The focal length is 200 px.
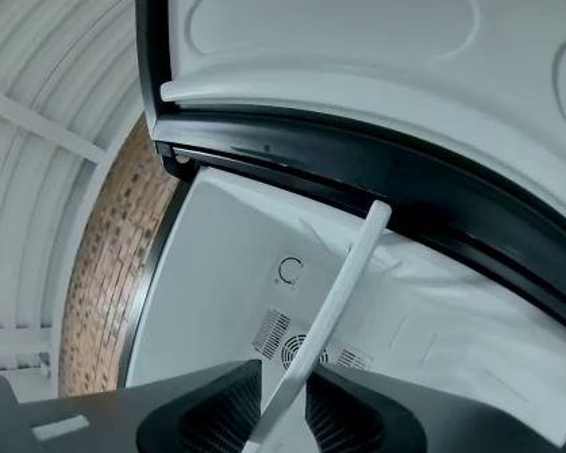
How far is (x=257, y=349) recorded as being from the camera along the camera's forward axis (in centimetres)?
32.6

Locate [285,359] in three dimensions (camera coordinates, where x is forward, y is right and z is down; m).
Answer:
(0.298, 0.005, 0.223)

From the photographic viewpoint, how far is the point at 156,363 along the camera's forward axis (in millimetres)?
189

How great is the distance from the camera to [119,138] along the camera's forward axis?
1100mm

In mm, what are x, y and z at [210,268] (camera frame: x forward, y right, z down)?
(229, -87, 48)

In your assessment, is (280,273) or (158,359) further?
(280,273)

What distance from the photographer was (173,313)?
0.656ft

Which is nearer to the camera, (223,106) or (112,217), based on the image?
(223,106)

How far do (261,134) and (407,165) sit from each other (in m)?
0.066

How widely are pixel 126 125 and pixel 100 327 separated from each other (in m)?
1.244

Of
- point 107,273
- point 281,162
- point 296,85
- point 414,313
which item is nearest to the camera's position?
point 296,85

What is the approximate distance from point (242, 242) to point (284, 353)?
0.207m

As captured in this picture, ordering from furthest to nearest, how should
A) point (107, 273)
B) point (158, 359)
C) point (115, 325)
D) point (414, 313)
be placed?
point (107, 273) → point (115, 325) → point (414, 313) → point (158, 359)

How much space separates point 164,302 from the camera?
188 millimetres

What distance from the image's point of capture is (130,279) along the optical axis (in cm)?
68.9

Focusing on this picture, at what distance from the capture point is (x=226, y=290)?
26.6cm

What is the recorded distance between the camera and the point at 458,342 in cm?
22.2

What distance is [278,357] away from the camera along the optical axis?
1.006ft

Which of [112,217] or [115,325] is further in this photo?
[112,217]

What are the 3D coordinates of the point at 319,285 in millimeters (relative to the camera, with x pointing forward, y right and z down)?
(323, 61, 97)

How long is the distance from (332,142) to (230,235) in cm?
18.2

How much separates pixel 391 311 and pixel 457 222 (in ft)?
0.877

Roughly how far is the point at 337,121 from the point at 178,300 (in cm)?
22.4
